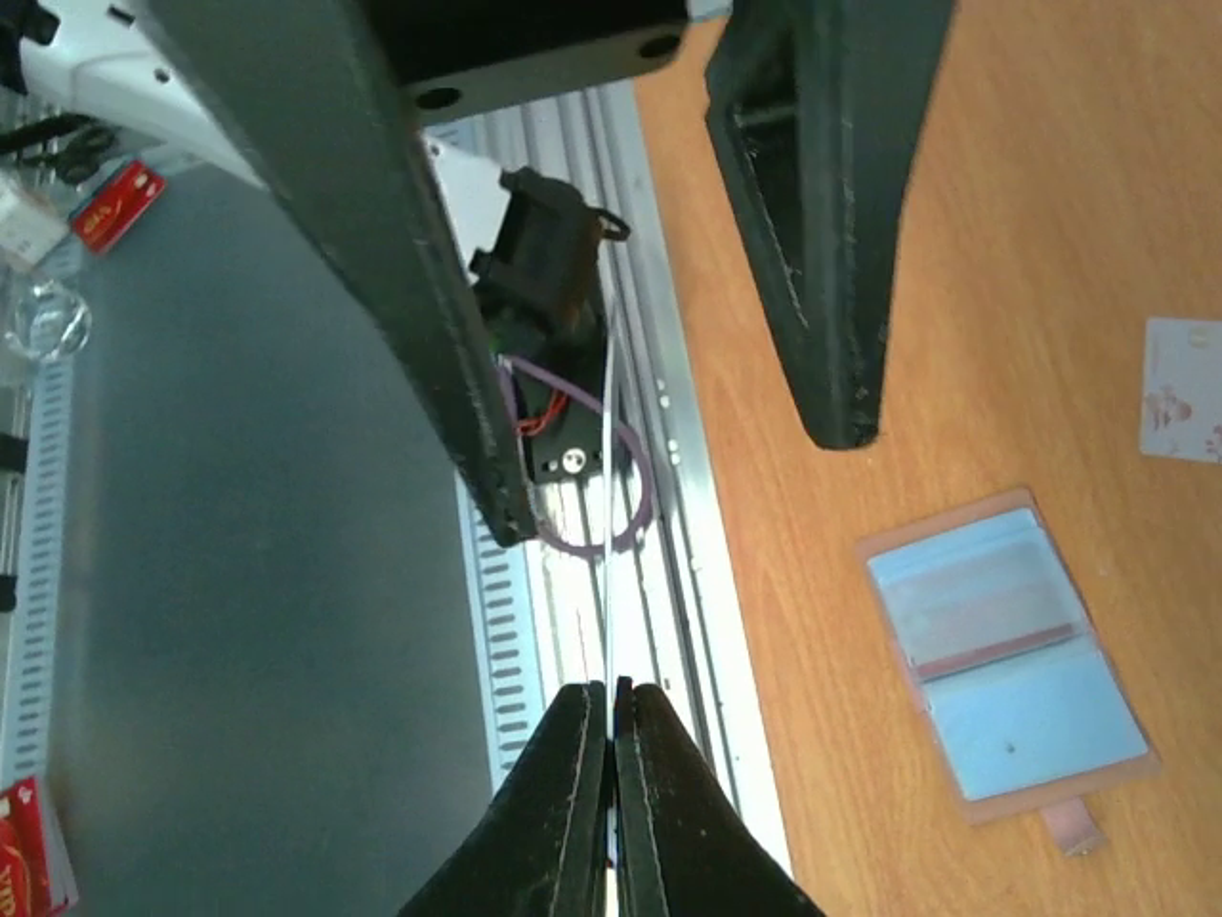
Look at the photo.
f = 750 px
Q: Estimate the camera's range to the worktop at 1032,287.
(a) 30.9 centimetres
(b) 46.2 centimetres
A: b
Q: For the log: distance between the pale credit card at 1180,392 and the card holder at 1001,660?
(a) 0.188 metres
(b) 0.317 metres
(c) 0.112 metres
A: a
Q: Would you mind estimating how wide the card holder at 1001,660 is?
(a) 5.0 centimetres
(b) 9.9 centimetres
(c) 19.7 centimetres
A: b
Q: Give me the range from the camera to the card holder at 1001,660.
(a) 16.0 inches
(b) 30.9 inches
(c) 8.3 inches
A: a
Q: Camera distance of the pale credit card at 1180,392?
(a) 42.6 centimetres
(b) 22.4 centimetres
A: a
